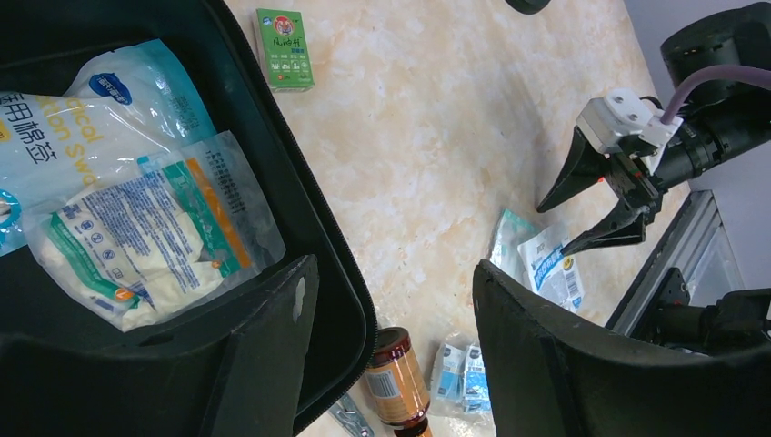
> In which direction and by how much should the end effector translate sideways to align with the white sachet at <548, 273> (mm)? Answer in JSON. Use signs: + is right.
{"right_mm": 176}
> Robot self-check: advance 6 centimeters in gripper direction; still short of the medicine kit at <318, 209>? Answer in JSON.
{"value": true}
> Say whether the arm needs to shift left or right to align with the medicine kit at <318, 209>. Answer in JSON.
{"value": "left"}
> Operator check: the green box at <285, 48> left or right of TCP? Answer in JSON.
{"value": "left"}
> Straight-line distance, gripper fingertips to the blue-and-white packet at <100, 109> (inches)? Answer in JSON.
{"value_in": 7.7}
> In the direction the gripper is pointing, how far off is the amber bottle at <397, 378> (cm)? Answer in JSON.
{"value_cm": 1.9}
